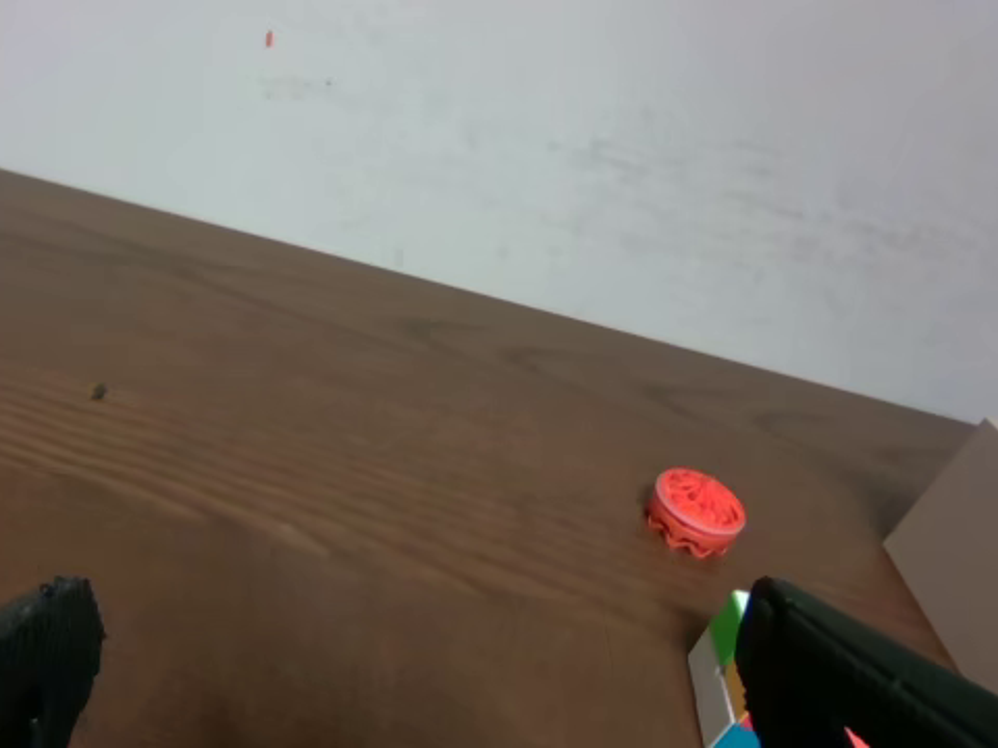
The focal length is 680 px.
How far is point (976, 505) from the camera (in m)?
0.362
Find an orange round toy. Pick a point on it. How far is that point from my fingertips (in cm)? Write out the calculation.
Where the fingertips would meet: at (402, 614), depth ~ 9.5 cm
Orange round toy: at (697, 512), depth ~ 37.6 cm
Forward = object depth - fingertip depth = 37.6 - 9.5 = 28.1 cm
Right of the fingertips ~ 16.2 cm
Down from the fingertips ~ 4.2 cm
Straight-line distance = sqrt(forward**2 + right**2 + down**2) = sqrt(28.1**2 + 16.2**2 + 4.2**2) = 32.7 cm
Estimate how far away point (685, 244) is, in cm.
56.8
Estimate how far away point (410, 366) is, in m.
0.483
